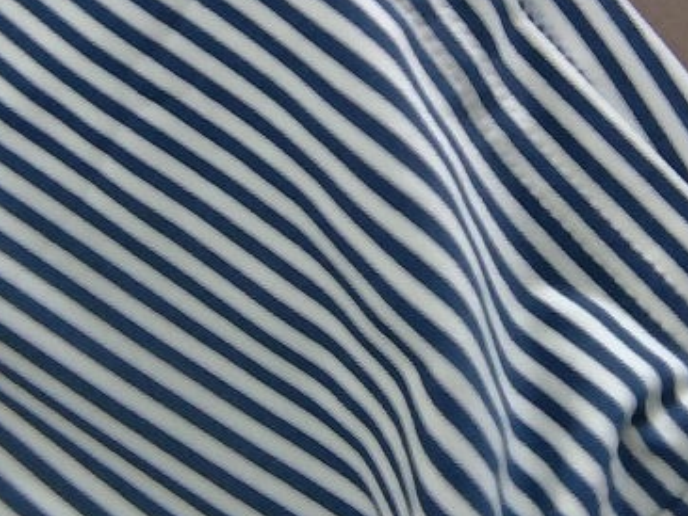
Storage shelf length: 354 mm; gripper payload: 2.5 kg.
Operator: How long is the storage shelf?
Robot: The storage shelf is 354 mm long.
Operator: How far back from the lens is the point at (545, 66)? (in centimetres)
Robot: roughly 15.6cm
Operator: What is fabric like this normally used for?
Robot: Making clothing
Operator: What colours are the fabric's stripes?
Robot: Navy blue and white
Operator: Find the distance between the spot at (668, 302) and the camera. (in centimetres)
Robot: roughly 15.5cm
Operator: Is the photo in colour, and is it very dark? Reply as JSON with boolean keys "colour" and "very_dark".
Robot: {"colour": true, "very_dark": false}
